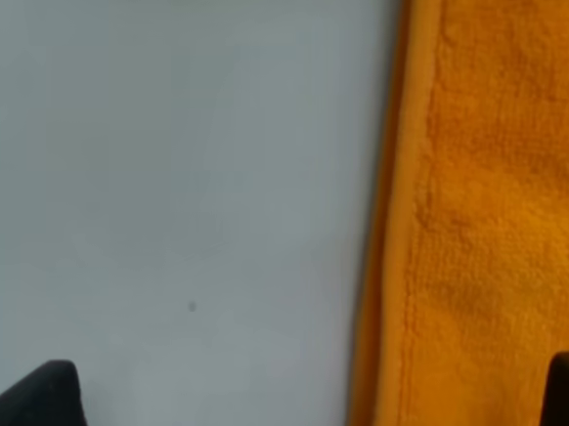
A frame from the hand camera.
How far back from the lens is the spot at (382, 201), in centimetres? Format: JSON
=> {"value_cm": 14.0}
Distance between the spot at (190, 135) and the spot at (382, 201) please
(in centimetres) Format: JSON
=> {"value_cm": 4.8}
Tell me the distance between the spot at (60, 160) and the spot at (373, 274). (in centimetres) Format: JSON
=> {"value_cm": 7.9}
